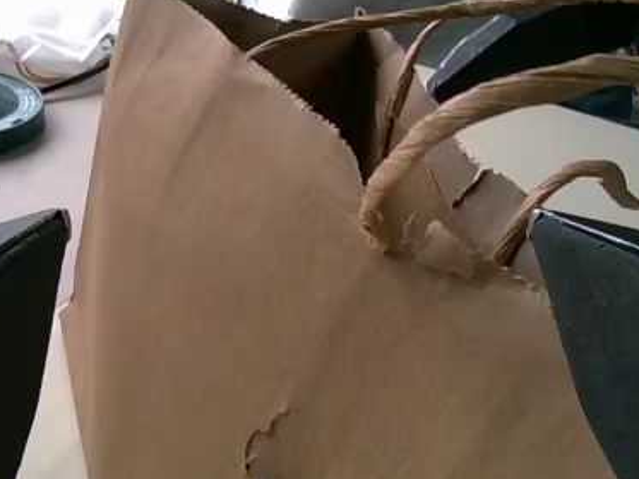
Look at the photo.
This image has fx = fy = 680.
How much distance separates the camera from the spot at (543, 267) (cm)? about 10.2 centimeters
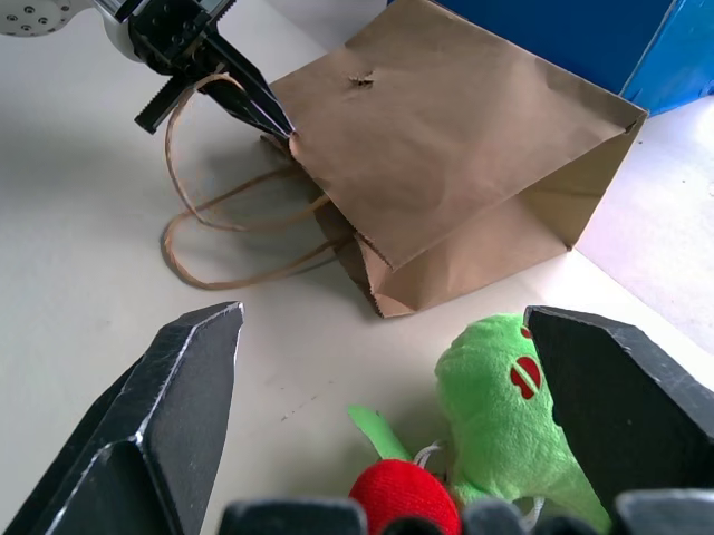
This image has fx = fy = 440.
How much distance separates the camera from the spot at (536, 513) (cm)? about 15.8 centimeters
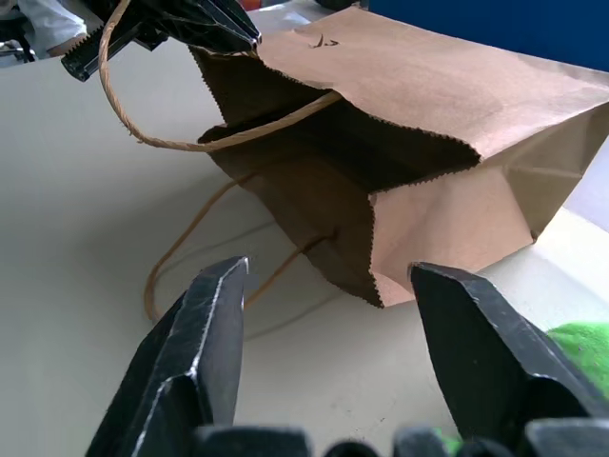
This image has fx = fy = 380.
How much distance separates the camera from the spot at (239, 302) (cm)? about 8.5 centimeters
